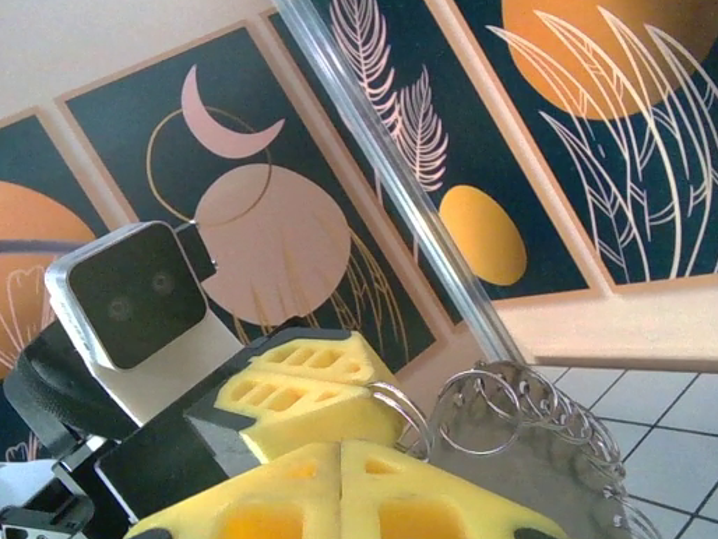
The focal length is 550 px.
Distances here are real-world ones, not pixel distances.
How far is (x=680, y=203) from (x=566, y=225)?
156 millimetres

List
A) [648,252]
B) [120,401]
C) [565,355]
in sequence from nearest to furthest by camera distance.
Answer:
[120,401]
[648,252]
[565,355]

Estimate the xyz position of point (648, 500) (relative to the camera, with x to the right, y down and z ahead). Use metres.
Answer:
(0.271, 0.217, 0.529)

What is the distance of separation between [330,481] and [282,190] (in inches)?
32.24

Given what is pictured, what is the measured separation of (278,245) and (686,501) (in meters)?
0.598

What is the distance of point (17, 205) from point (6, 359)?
0.203 m

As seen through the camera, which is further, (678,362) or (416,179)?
(416,179)

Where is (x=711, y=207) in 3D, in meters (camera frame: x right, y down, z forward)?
(0.357, -0.063, 0.574)

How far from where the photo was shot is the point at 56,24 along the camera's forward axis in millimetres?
754

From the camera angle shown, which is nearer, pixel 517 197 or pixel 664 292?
pixel 664 292

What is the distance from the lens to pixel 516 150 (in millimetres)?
732

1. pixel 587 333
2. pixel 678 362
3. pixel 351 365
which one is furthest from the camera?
pixel 587 333

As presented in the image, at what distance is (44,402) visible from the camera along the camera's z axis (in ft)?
0.806

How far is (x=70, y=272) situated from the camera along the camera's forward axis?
0.172m

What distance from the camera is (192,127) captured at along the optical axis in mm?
821

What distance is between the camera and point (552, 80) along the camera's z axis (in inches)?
25.00

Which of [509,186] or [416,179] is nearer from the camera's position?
[509,186]

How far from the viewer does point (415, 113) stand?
0.845 m

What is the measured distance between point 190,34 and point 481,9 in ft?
1.467

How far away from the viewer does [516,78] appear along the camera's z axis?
2.203 ft

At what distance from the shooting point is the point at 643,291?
27.38 inches

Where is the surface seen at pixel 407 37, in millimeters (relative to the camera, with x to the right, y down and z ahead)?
(67, -325, 772)
